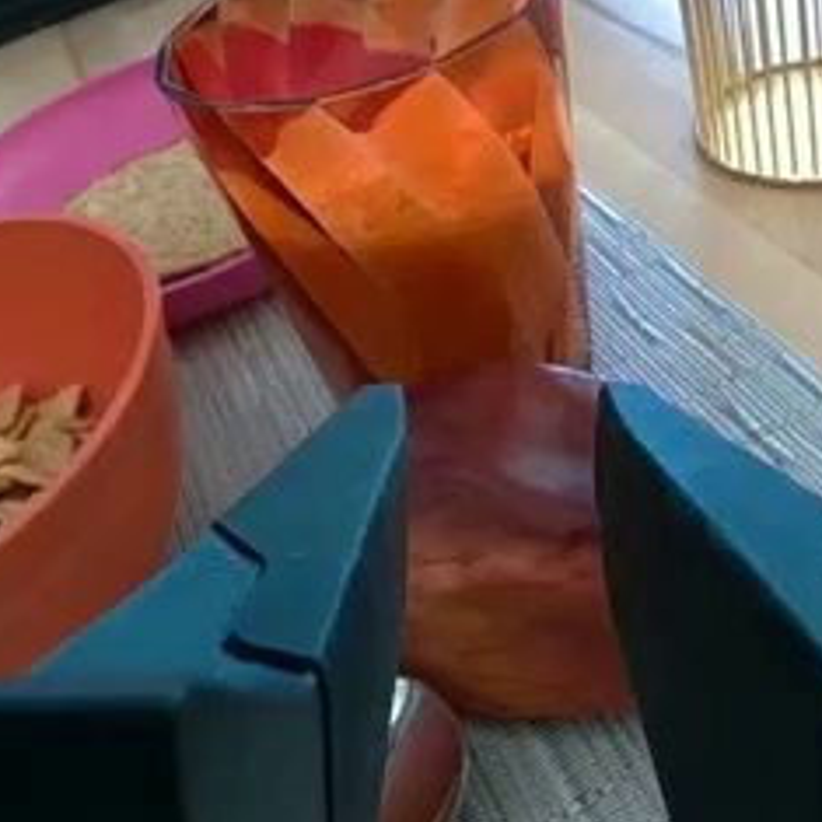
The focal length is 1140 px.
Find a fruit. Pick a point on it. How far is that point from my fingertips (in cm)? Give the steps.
Where the fingertips would meet: at (523, 456), depth ≈ 10.9 cm
Fruit: at (494, 547), depth ≈ 19.4 cm
Forward = object depth − fingertip depth = 19.4 − 10.9 = 8.5 cm
Right of the fingertips ≈ 0.3 cm
Down from the fingertips ≈ 3.0 cm
Straight-line distance = √(forward² + right² + down²) = √(8.5² + 0.3² + 3.0²) = 9.0 cm
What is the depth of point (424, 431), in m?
0.211
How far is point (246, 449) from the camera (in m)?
0.315
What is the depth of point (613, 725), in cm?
21.7
